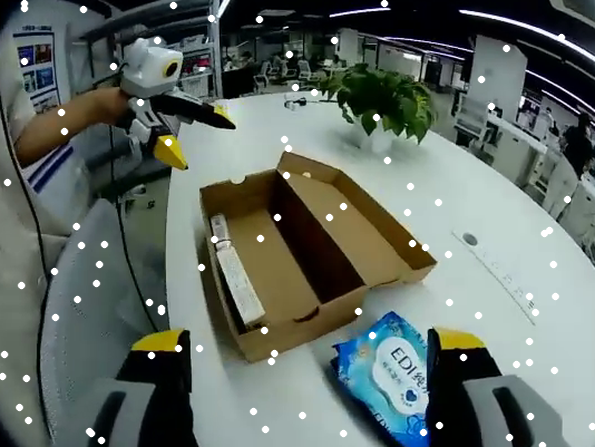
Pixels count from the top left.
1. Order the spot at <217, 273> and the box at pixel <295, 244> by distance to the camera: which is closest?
spot at <217, 273>
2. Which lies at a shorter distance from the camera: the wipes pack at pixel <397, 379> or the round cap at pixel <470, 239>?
wipes pack
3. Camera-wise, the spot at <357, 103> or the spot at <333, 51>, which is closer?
spot at <357, 103>
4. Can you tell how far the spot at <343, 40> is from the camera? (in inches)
195.6
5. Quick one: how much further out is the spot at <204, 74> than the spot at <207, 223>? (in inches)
55.8
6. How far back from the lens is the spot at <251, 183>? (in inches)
17.0
